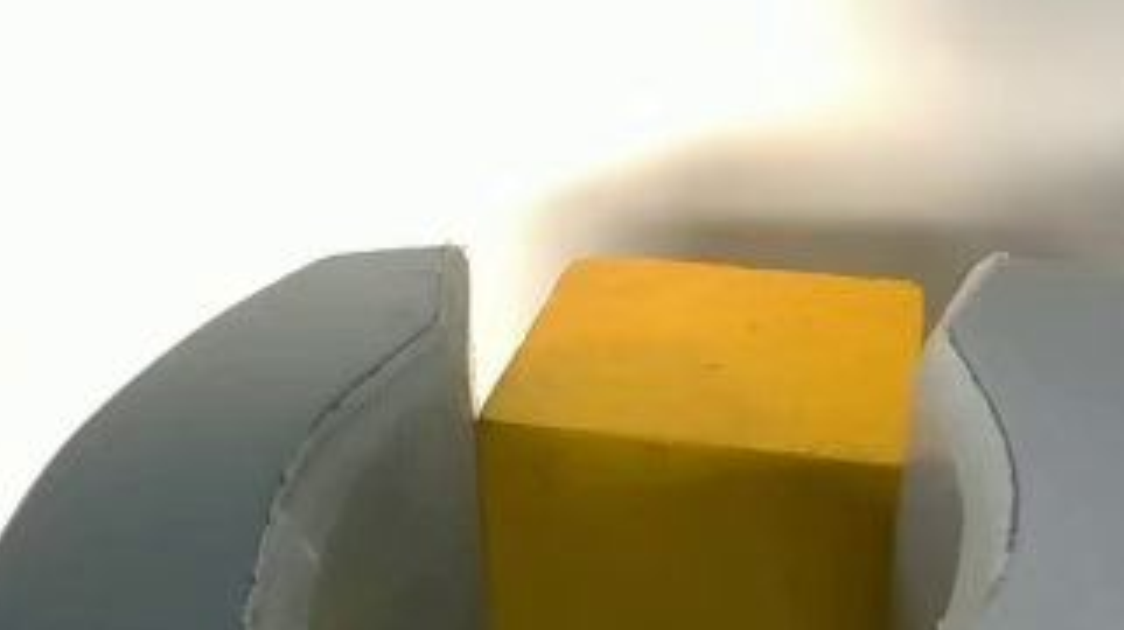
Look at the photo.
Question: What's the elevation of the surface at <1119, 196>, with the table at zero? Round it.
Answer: 0 cm

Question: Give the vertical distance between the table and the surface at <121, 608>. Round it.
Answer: 13 cm

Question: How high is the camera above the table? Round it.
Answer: 19 cm

